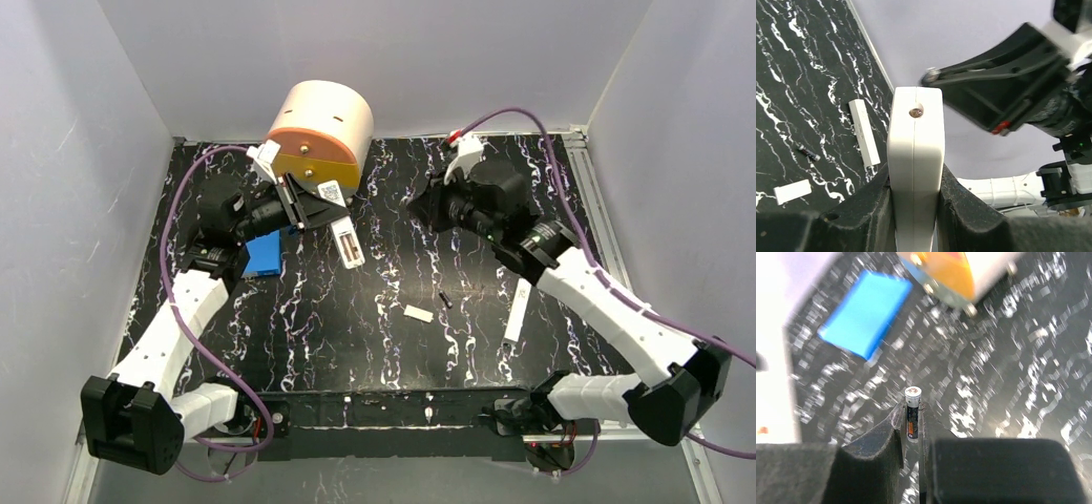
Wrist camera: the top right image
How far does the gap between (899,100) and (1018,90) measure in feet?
0.585

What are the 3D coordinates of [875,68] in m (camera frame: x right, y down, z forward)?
(-0.137, -0.161, 0.743)

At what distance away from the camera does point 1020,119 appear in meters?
0.260

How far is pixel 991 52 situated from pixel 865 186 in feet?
0.671

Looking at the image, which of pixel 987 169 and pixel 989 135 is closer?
pixel 989 135

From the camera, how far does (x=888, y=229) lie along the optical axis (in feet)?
0.338

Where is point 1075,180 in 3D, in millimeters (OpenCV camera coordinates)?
(286, 104, 493)

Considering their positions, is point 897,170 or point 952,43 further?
point 952,43

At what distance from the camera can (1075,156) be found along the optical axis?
341 millimetres

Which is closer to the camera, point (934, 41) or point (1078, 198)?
point (1078, 198)

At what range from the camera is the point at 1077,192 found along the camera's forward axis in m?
0.511

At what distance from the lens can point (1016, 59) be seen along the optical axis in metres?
0.240

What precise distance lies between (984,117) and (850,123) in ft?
1.282

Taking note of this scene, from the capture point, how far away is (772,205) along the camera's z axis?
0.375 meters

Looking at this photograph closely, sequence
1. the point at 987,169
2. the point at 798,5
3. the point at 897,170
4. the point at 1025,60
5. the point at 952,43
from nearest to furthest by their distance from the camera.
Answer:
the point at 897,170 < the point at 1025,60 < the point at 798,5 < the point at 952,43 < the point at 987,169

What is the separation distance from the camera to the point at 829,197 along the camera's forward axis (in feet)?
1.545

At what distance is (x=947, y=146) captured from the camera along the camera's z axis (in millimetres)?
903

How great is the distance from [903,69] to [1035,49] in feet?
2.050

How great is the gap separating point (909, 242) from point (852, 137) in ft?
1.578

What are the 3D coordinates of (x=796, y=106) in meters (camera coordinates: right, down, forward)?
(-0.229, -0.034, 0.466)

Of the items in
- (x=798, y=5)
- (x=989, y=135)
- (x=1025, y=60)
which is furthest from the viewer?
(x=989, y=135)

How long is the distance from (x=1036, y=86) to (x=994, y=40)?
0.516 meters

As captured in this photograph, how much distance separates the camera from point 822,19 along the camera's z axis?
60.2cm
